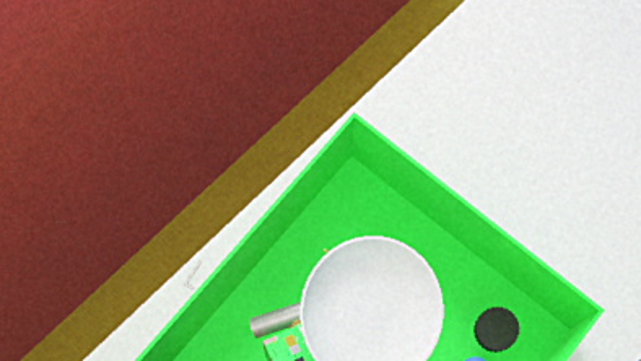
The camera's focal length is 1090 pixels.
> how far is it the point at (422,295) to the bowl at pixel (371,311)
[cm]
about 7 centimetres
> what is distance between the point at (174,350) and the point at (324,91)
[cm]
about 123 centimetres
> Report the depth value at the bowl at pixel (371,311). [cm]
about 135 centimetres
> Tell me if the point at (422,295) is beyond 100 centimetres from the camera. Return a boolean.
true
> Could you check which is nearer to the camera, the point at (435,199) or the point at (324,91)?
the point at (435,199)
> Which is more close to camera, the point at (269,282) or the point at (335,95)?
the point at (269,282)
> How far is the point at (492,339) located from the point at (269,282) in cm?
about 31 centimetres
> Could you estimate how far the point at (492,339) is from the camera in cm?
about 144 centimetres
